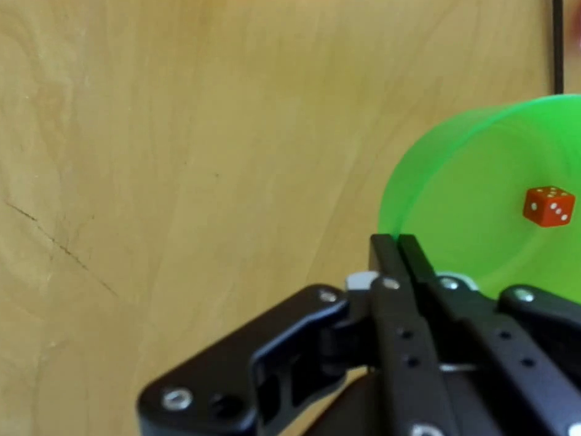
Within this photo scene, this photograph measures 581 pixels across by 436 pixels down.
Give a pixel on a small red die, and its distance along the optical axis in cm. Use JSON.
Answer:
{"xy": [548, 207], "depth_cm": 20.3}

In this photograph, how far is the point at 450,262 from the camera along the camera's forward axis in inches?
8.87

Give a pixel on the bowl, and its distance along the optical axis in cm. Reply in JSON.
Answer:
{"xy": [478, 200], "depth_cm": 21.4}

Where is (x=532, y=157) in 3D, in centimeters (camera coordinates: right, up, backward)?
(11.1, 2.8, -20.3)

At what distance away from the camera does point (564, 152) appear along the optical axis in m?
0.195

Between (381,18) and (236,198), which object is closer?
(381,18)

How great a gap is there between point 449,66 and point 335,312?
268 millimetres

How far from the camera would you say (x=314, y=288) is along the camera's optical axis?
0.400ft

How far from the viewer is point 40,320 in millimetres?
374

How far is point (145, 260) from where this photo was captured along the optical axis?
36.2 centimetres

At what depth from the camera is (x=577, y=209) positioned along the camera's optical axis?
0.206 metres

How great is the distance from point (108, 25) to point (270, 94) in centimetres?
10.8

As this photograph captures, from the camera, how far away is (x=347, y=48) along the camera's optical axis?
1.009 feet

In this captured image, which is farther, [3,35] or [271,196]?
[271,196]

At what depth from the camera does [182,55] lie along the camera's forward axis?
29.5 centimetres

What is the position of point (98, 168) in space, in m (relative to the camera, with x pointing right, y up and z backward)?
(-0.134, 0.035, -0.322)

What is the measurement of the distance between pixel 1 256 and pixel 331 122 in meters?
0.263

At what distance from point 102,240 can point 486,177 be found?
27.5 cm

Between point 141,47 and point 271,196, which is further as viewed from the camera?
point 271,196
